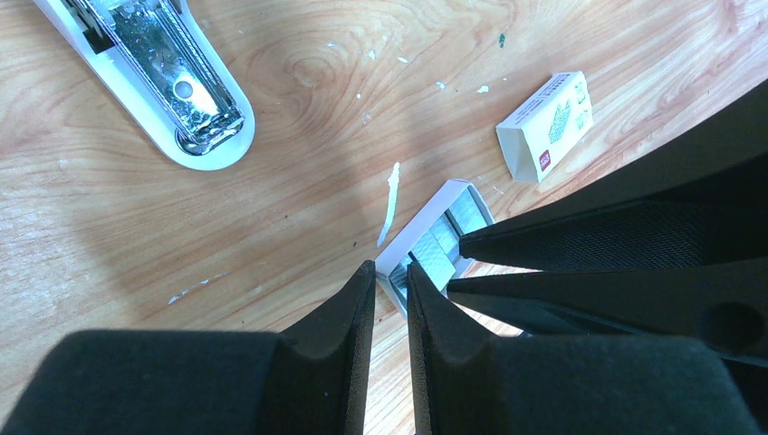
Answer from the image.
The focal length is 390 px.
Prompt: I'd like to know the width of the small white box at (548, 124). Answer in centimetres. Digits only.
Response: 3.3

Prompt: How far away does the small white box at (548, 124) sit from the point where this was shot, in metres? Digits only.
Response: 0.183

